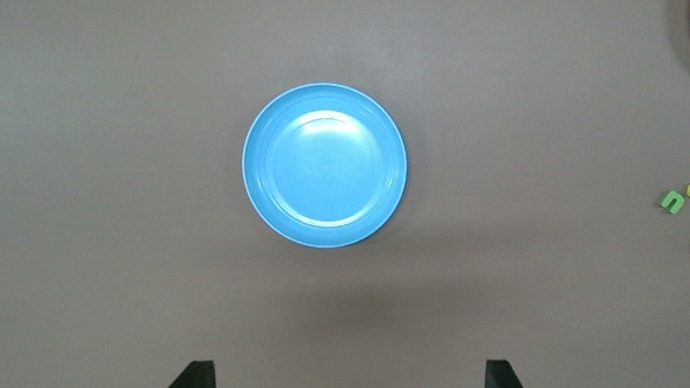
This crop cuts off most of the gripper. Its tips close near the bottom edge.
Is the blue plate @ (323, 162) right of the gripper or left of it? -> left
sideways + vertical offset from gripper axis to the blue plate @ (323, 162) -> left by 2.4 in, then up by 2.8 in
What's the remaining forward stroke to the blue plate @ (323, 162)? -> ~15.9 in
